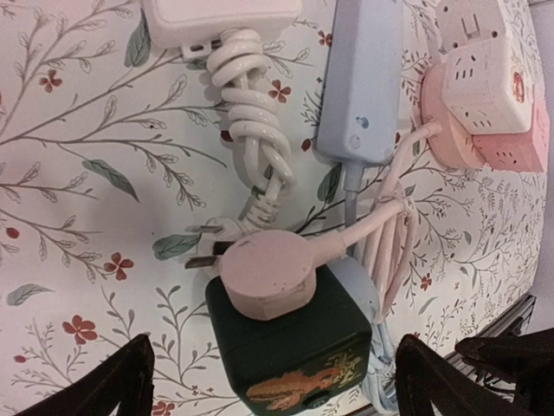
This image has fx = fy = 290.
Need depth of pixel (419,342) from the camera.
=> 8.3 centimeters
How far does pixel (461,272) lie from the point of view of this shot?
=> 28.1 centimeters
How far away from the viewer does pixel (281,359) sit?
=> 9.0 centimeters
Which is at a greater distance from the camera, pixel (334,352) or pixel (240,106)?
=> pixel (240,106)
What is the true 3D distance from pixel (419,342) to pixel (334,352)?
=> 2.9 centimeters
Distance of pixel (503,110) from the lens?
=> 15.5 centimeters
